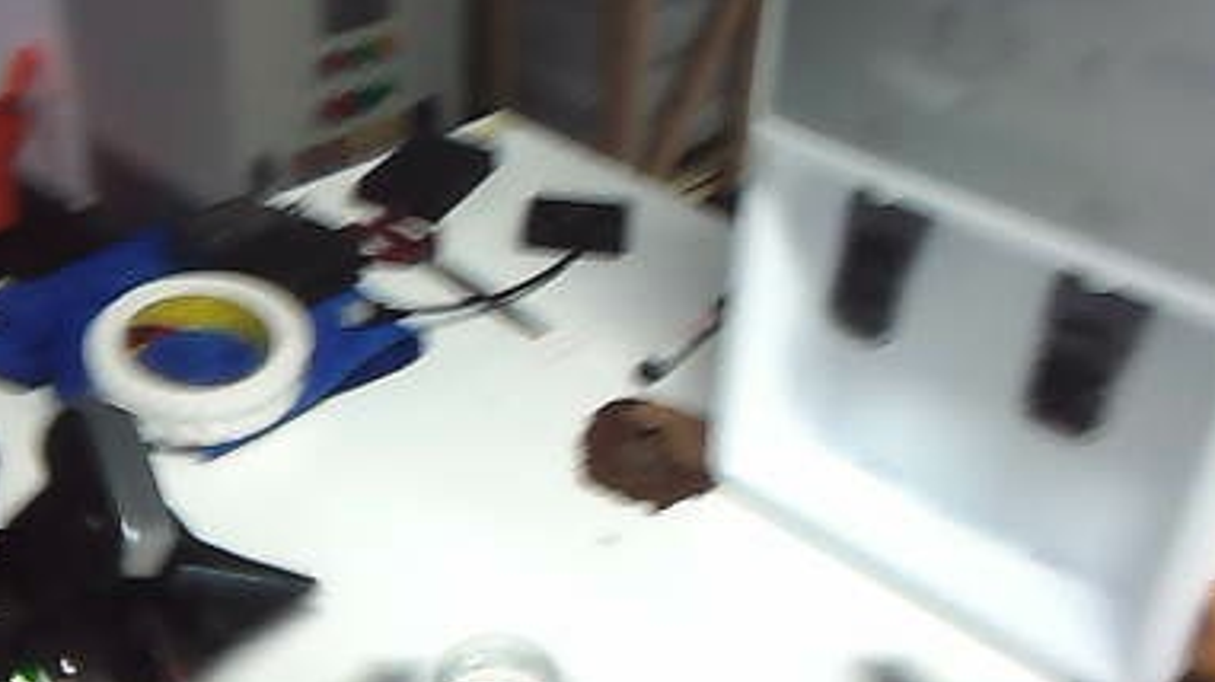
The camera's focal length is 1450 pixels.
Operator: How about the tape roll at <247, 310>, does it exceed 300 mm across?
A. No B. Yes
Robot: A.
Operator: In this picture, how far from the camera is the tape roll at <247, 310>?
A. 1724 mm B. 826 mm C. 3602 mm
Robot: B.
